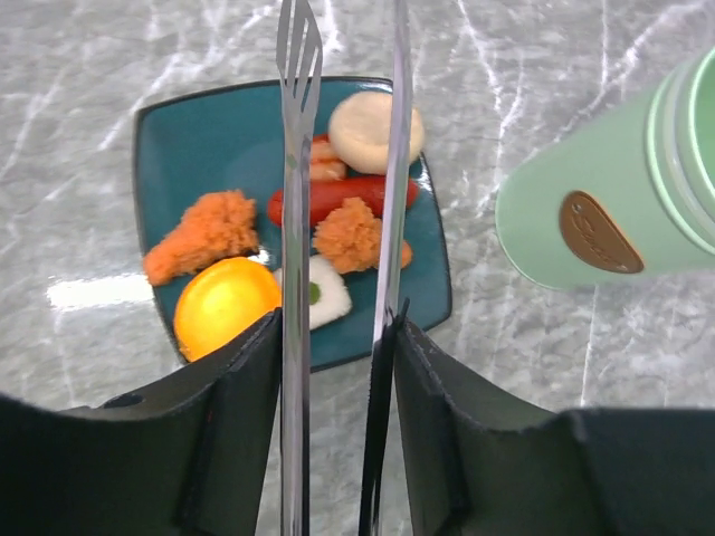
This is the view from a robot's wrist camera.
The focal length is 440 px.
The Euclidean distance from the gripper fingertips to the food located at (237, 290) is 11.0 centimetres.
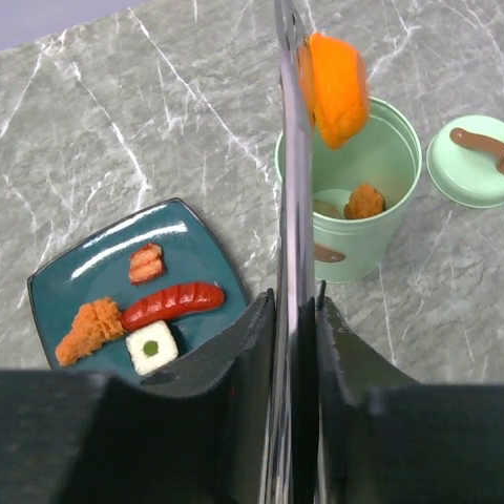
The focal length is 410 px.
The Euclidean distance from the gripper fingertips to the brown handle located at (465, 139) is 36.5 centimetres.
